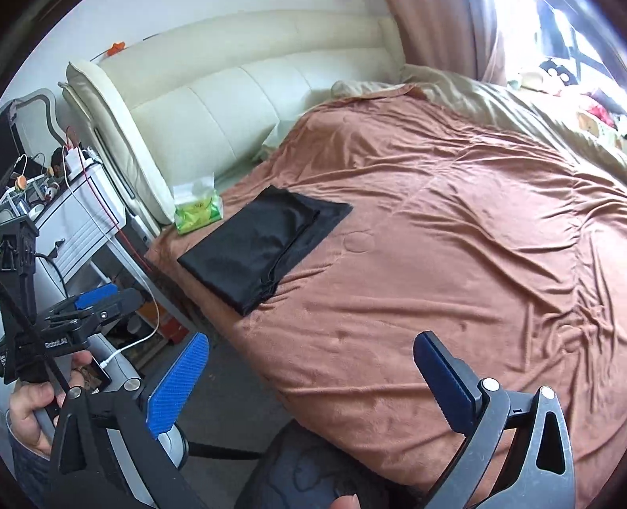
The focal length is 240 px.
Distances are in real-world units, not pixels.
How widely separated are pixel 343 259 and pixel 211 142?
0.698m

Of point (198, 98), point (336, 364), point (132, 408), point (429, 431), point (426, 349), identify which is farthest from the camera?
point (198, 98)

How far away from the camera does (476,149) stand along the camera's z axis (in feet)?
1.851

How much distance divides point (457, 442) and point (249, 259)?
0.404m

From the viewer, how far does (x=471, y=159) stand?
1.863ft

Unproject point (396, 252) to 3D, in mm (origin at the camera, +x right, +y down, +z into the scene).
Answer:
(128, -4, 375)

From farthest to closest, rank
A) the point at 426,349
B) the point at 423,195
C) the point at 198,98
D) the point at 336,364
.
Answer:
the point at 198,98
the point at 423,195
the point at 336,364
the point at 426,349

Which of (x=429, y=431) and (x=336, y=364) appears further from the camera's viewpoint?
(x=336, y=364)

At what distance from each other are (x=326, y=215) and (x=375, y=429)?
1.254ft

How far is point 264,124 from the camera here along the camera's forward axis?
88.4cm

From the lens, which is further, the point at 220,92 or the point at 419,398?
the point at 220,92

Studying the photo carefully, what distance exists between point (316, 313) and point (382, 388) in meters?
0.133

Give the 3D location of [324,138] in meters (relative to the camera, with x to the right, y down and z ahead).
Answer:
(0.033, -0.347, 0.698)

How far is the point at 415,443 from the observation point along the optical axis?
16.8 centimetres

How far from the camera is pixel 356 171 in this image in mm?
614

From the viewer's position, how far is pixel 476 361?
21.2 cm

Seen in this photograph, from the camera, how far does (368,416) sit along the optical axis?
0.205 metres

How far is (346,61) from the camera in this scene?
109.0cm

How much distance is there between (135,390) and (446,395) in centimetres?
11.1

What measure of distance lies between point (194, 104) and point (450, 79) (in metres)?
1.066

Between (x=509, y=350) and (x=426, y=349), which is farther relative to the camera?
(x=509, y=350)

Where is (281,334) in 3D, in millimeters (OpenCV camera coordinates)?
(-40, 100, 307)

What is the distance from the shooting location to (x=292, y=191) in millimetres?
612
